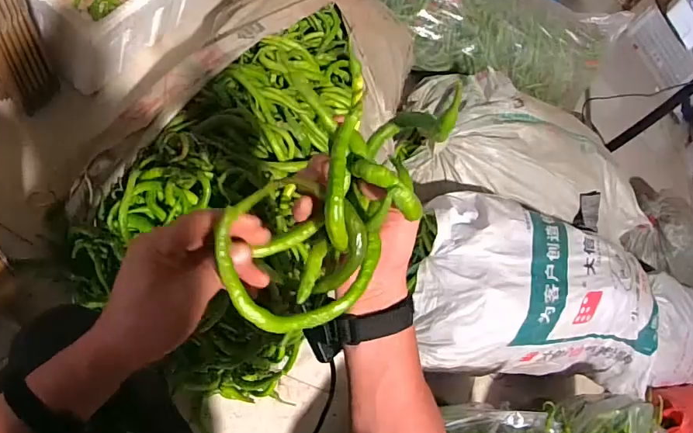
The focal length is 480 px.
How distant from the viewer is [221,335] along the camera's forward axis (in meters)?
0.732

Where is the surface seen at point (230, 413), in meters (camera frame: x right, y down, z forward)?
(-0.190, 0.378, 0.837)

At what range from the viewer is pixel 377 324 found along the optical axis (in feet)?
1.348

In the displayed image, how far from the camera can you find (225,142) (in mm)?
765

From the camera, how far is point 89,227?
742mm

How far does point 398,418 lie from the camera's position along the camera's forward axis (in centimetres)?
40.8

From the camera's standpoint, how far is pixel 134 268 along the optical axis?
297mm

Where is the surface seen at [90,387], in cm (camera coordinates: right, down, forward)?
(-16.3, 12.6, 28.1)

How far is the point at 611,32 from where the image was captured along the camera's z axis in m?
1.317

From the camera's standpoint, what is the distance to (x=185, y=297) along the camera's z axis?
30.2 cm

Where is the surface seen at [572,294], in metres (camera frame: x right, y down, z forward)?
(0.490, 0.178, 0.925)

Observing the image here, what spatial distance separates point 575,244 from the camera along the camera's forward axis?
969 mm

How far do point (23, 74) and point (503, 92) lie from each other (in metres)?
1.075
